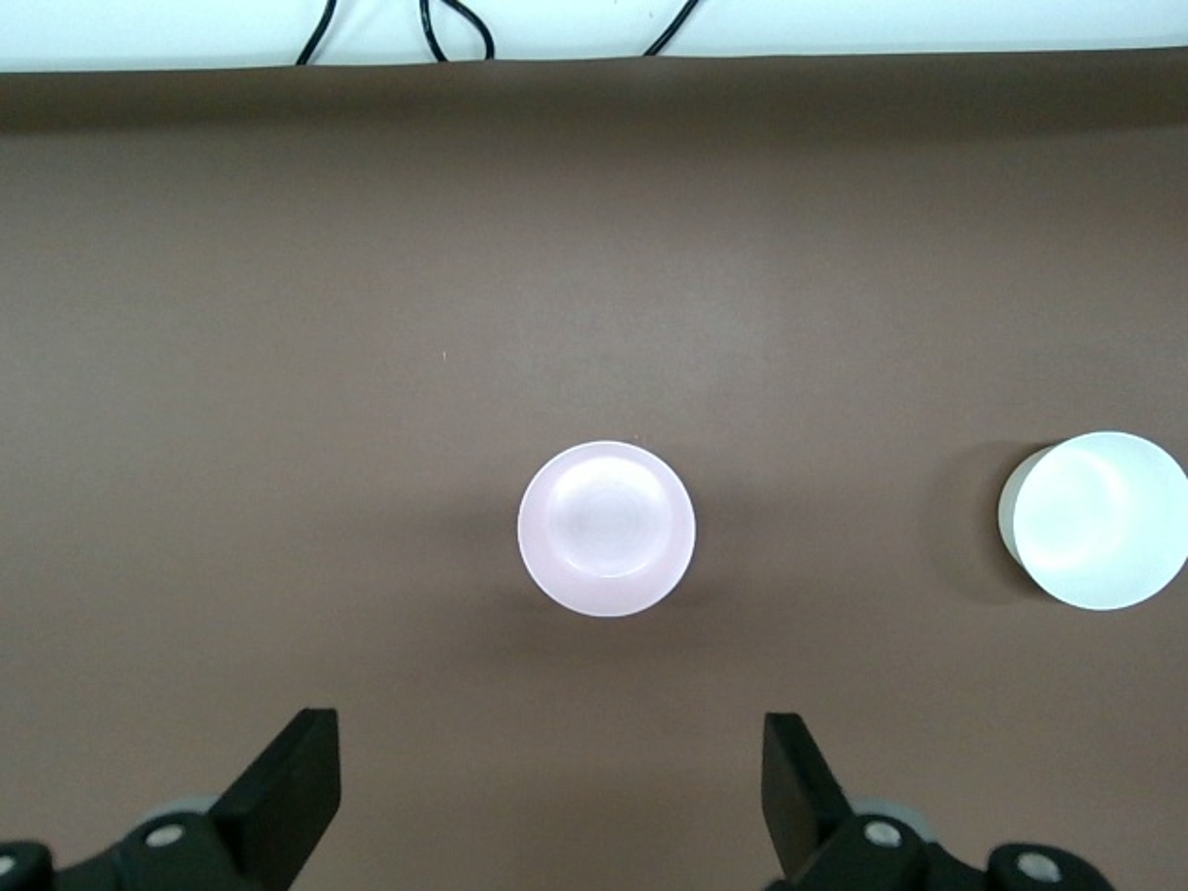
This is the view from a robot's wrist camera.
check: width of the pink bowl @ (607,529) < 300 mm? Yes.
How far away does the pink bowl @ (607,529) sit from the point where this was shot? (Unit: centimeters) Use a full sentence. The pink bowl @ (607,529) sits 52.6 cm from the camera.
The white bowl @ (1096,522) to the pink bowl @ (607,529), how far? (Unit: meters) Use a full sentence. Measured point to point, the white bowl @ (1096,522) and the pink bowl @ (607,529) are 0.342 m apart.
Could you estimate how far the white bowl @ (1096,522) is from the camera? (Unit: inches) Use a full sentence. The estimated depth of the white bowl @ (1096,522) from the camera is 19.6 in.
